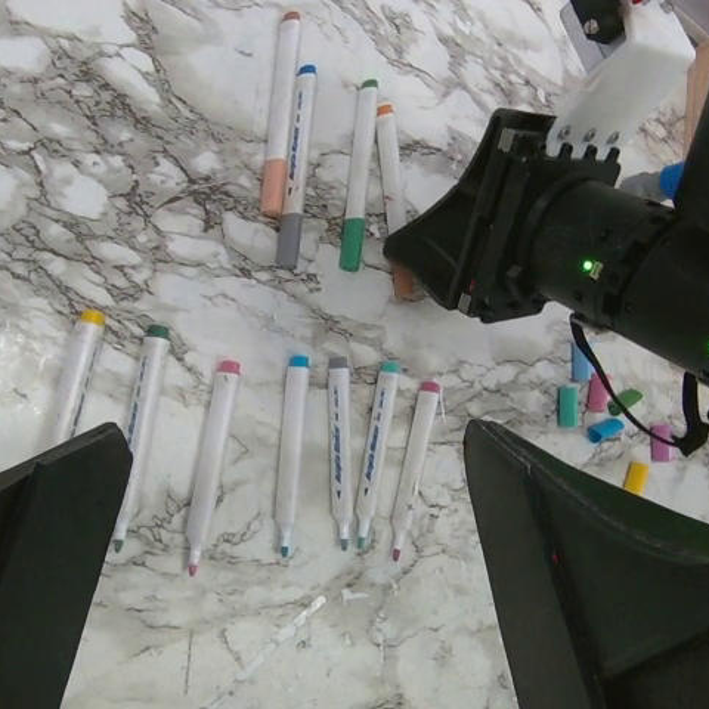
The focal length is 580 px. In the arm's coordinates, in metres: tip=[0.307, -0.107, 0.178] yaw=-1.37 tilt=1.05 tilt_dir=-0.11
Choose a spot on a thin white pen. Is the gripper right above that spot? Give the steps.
Thin white pen: at (145, 405)
Where the gripper would land: (153, 428)
Error right in the picture ≈ -0.005 m
Error up in the picture ≈ 0.011 m
Picture right, in the arm's axes = (cos(yaw), sin(yaw)) = (cos(-1.37), sin(-1.37)) = (0.199, -0.980)
Picture up, in the arm's axes = (-sin(yaw), cos(yaw)) = (0.980, 0.199)
Move = error right × picture right + error up × picture up = -0.005 × (0.199, -0.980) + 0.011 × (0.980, 0.199) = (0.010, 0.007) m
Goal = tip + move = (0.307, -0.107) + (0.010, 0.007) = (0.317, -0.100) m
Distance to move = √(0.010² + 0.007²) = 0.012 m
Lined up (within 0.02 m)? 0.012 < 0.02, so yes
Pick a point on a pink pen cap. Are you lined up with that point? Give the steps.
Pink pen cap: at (598, 398)
Where the gripper would land: (153, 428)
Error right in the picture ≈ 0.342 m
Error up in the picture ≈ 0.018 m
Picture right, in the arm's axes = (cos(yaw), sin(yaw)) = (cos(-1.37), sin(-1.37)) = (0.199, -0.980)
Picture up, in the arm's axes = (-sin(yaw), cos(yaw)) = (0.980, 0.199)
Move = error right × picture right + error up × picture up = 0.342 × (0.199, -0.980) + 0.018 × (0.980, 0.199) = (0.086, -0.332) m
Goal = tip + move = (0.307, -0.107) + (0.086, -0.332) = (0.393, -0.439) m
Distance to move = √(0.086² + (-0.332)²) = 0.343 m
Lined up (within 0.02 m)? 0.343 ≥ 0.02, so no
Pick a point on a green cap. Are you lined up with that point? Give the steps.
Green cap: at (352, 240)
Where the gripper would land: (153, 428)
Error right in the picture ≈ 0.113 m
Error up in the picture ≈ 0.111 m
Picture right, in the arm's axes = (cos(yaw), sin(yaw)) = (cos(-1.37), sin(-1.37)) = (0.199, -0.980)
Picture up, in the arm's axes = (-sin(yaw), cos(yaw)) = (0.980, 0.199)
Move = error right × picture right + error up × picture up = 0.113 × (0.199, -0.980) + 0.111 × (0.980, 0.199) = (0.131, -0.089) m
Goal = tip + move = (0.307, -0.107) + (0.131, -0.089) = (0.438, -0.196) m
Distance to move = √(0.131² + (-0.089)²) = 0.158 m
Lined up (within 0.02 m)? 0.158 ≥ 0.02, so no
